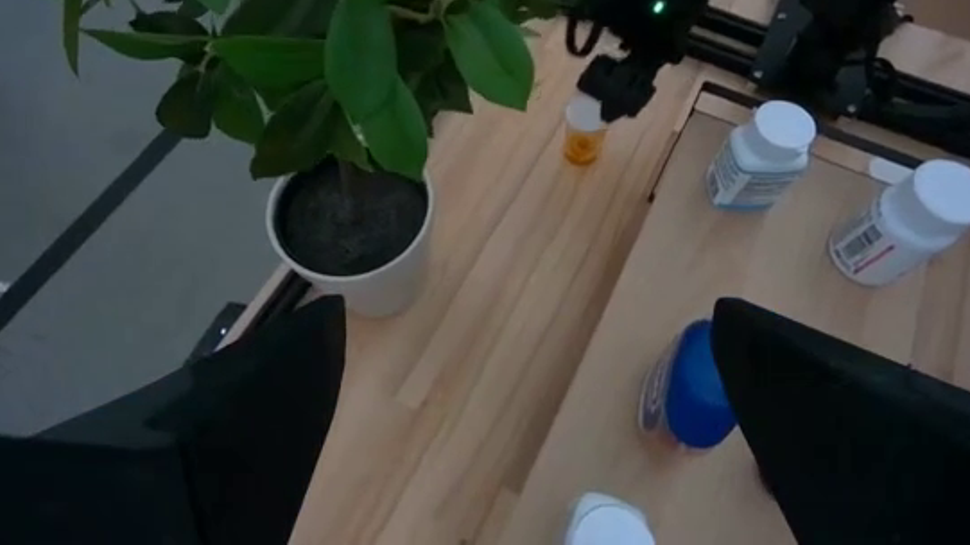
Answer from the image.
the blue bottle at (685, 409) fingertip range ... 8.7 inches
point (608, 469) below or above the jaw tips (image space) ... below
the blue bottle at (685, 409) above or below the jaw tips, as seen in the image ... below
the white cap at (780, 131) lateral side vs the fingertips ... right
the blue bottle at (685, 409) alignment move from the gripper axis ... right: 3.6 inches, down: 5.2 inches
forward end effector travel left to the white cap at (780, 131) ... 11.0 inches
